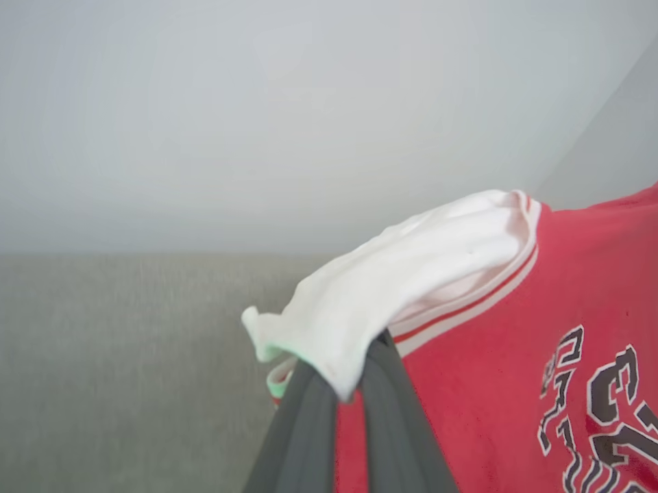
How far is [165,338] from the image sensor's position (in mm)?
218

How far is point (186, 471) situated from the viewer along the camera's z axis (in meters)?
0.173

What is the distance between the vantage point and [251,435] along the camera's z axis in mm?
190

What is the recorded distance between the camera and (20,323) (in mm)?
203

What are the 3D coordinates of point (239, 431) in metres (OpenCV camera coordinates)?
(-0.049, 0.102, 0.191)

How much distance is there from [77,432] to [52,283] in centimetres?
10.2

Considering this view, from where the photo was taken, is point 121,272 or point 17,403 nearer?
point 17,403

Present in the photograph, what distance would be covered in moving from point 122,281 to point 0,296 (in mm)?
66

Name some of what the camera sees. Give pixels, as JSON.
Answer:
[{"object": "garment", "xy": [602, 274]}]

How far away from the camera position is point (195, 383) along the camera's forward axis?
0.203m

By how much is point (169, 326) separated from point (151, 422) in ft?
0.192

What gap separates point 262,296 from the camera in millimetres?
257

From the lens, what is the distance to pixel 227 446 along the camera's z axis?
18.4cm

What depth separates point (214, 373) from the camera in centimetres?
20.9

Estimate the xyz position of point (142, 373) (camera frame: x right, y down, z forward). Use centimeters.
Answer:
(-10.7, 7.3, 20.0)

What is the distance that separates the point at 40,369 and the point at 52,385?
0.013m

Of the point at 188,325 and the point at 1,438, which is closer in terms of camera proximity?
the point at 1,438
